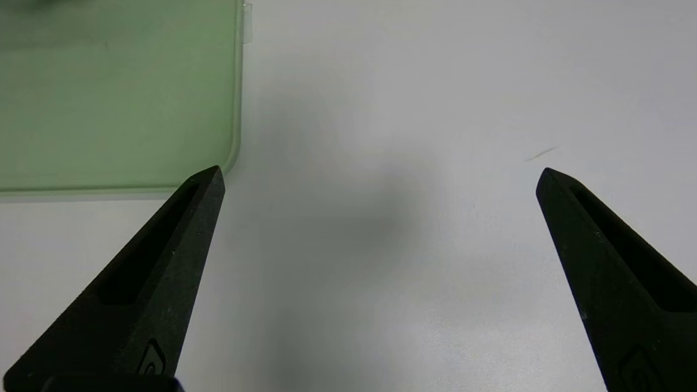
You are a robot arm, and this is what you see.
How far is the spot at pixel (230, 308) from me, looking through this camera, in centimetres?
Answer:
I'd say 27.0 cm.
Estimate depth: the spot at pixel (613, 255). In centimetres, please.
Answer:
Roughly 8.2 cm from the viewpoint.
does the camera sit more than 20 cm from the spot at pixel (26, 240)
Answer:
yes
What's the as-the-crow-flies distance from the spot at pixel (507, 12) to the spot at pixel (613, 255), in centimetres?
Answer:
Looks like 24.7 cm.
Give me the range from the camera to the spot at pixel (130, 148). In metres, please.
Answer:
It's roughly 0.291 m from the lens.
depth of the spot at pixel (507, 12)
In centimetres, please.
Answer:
Estimated at 28.0 cm.
